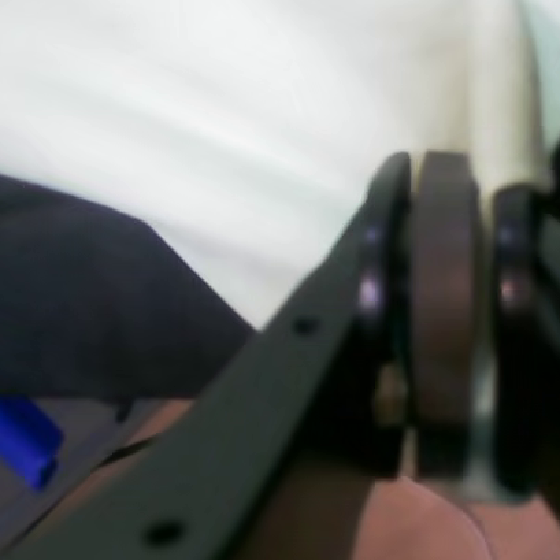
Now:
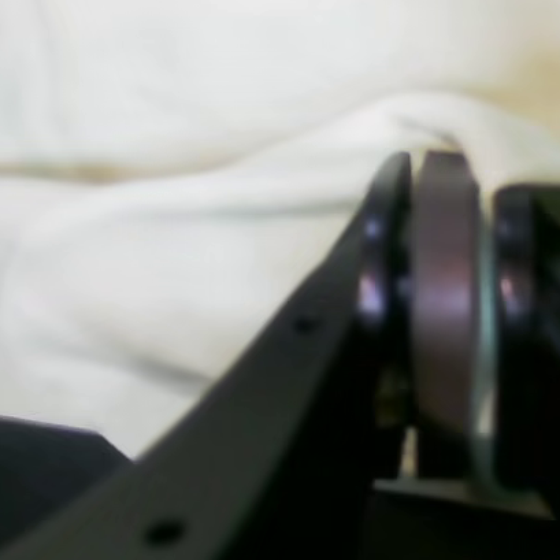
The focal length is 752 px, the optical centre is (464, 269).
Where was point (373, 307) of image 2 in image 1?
on the gripper
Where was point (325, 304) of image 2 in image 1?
on the gripper
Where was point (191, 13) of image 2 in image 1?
out of view
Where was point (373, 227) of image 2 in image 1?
on the gripper
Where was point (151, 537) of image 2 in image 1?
on the gripper
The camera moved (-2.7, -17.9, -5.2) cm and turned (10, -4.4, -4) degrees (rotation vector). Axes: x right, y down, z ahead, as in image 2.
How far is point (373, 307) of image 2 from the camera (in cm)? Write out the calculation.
In image 1: it moves with the camera, so can't triangulate
Depth ~ 9.0 cm
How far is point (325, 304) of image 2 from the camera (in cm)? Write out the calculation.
In image 1: it moves with the camera, so can't triangulate
Depth ~ 8.9 cm
